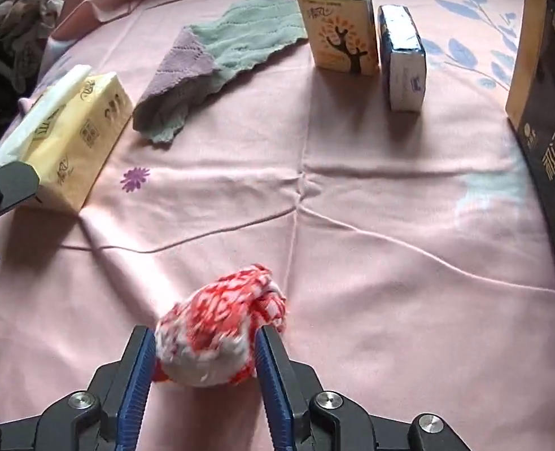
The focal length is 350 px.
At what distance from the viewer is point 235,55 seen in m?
0.28

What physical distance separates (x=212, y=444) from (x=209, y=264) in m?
0.10

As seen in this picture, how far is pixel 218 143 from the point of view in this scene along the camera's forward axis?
240mm

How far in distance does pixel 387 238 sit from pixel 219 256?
0.09m

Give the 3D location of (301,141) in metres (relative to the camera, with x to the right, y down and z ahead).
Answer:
(0.017, -0.055, 0.227)

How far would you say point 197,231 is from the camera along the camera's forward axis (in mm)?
204

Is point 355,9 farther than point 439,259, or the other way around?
point 355,9

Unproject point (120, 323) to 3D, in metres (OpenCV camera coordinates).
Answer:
(-0.086, 0.055, 0.174)

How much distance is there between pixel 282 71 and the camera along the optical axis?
268 millimetres

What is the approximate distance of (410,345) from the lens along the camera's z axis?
0.496ft

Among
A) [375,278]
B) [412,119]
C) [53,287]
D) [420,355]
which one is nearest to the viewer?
[420,355]

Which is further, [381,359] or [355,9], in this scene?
[355,9]

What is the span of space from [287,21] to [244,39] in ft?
0.16

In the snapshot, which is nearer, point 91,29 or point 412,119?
point 412,119

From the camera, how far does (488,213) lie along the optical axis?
0.576 feet

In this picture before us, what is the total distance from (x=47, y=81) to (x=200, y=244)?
1.222 ft

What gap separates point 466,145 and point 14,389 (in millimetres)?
338

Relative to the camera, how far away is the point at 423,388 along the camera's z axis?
0.459 feet

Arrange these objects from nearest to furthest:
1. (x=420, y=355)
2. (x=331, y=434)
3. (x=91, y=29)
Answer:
(x=331, y=434) → (x=420, y=355) → (x=91, y=29)

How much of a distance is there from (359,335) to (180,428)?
0.10 metres

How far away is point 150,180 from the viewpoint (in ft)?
0.77

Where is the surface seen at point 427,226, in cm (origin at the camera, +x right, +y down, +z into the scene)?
(8.4, 0.0, 18.0)

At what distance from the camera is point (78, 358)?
167 millimetres
